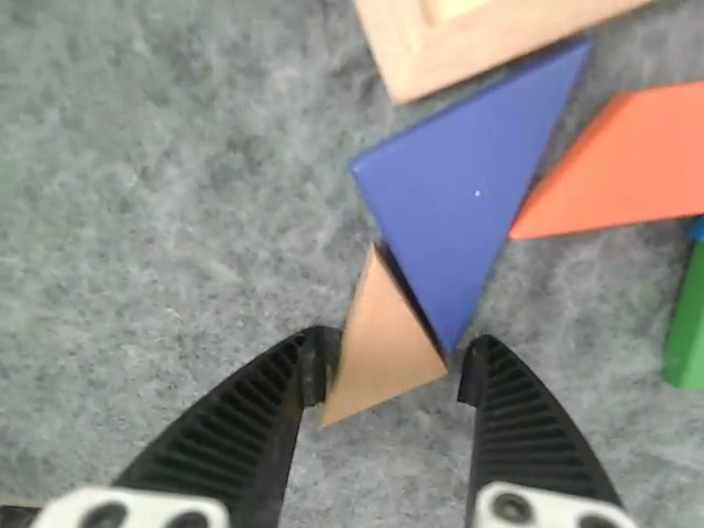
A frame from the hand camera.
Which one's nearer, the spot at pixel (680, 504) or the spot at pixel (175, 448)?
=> spot at pixel (175, 448)
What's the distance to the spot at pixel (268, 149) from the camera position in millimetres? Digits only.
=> 100
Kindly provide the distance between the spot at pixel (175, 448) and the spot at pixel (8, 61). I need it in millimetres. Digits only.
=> 77
